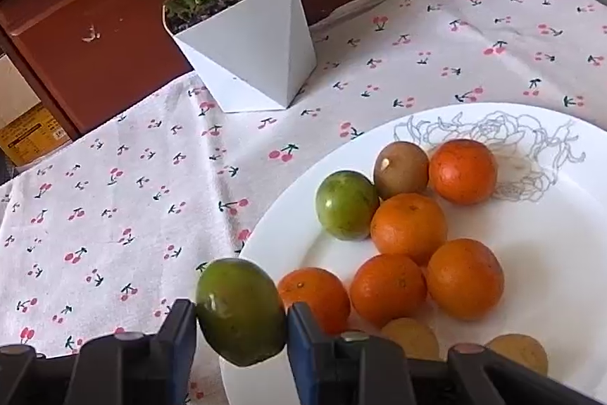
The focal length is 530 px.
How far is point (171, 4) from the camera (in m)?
0.34
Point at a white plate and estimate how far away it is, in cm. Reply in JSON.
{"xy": [598, 280], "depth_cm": 16.6}
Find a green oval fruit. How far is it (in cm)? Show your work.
Location: (242, 312)
Endpoints: (219, 259), (260, 362)
Apparent size = √((260 - 219)² + (362 - 259)²) = 111 px
Actual size ≈ 3.0 cm
Distance from the camera = focal length · actual size / apparent size = 530 · 3.0 / 111 = 14.3 cm
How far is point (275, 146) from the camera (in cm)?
32.2
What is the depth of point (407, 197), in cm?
21.1
